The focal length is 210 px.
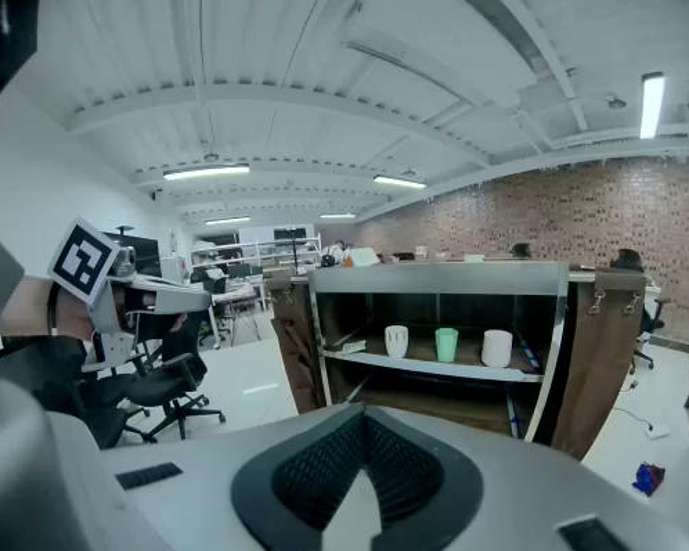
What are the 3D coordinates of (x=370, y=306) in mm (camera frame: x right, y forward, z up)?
(135, 1099, -165)

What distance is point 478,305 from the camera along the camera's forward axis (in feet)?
2.68

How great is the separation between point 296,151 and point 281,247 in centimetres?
256.3

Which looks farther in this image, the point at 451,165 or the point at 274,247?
the point at 274,247

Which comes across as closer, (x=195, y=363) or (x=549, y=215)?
(x=195, y=363)

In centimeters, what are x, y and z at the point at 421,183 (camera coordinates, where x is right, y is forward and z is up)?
(146.7, 385.8, 185.9)

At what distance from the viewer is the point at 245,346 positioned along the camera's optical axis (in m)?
2.81

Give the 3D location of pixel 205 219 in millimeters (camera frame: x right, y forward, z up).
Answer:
(-3436, 4787, 1445)

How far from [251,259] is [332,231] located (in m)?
2.20

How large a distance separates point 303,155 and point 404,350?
3.62 m

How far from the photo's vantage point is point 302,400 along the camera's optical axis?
926 mm

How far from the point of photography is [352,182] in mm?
4621

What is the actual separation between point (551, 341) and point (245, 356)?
9.502 feet

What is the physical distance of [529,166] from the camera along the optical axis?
2.54 metres

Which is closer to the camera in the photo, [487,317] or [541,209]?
[487,317]

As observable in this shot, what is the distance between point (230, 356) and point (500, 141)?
5.11 metres

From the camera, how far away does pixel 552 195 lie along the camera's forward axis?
2284 mm

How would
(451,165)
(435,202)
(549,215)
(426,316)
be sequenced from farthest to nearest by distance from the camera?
(435,202) > (451,165) > (549,215) > (426,316)

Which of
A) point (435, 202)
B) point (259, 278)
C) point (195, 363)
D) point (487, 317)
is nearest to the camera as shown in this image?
point (487, 317)

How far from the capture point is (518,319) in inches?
28.11

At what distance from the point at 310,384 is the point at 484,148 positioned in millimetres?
4230

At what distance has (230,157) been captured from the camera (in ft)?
9.80

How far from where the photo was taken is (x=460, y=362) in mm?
538
